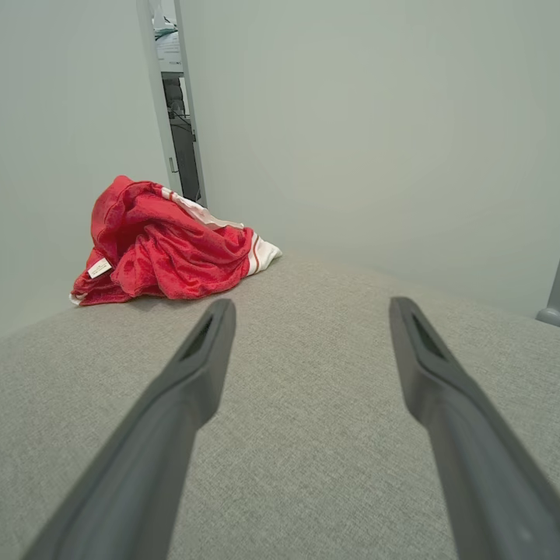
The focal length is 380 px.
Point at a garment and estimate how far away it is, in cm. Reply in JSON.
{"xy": [171, 253], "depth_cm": 46.3}
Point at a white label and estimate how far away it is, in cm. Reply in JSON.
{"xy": [102, 267], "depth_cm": 48.1}
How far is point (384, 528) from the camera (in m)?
0.212
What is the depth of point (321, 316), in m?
0.417
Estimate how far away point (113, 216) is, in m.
0.464
